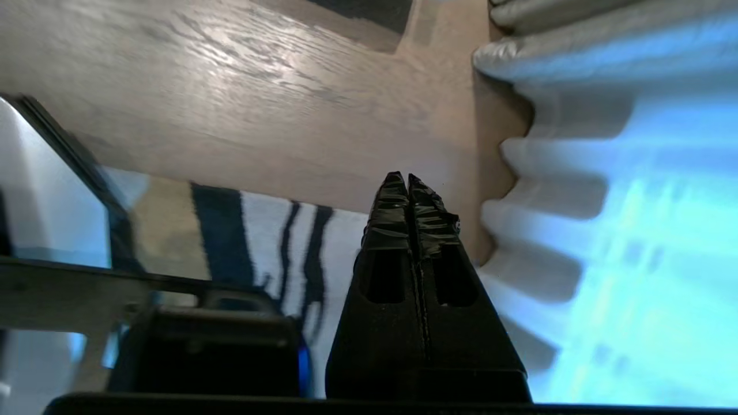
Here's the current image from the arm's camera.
Give me the depth of the pale grey curtain at column 548, row 196. Answer in a sentence.
The pale grey curtain at column 548, row 196 sits about 84.7 centimetres away.
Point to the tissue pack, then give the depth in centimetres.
I can't see the tissue pack here.
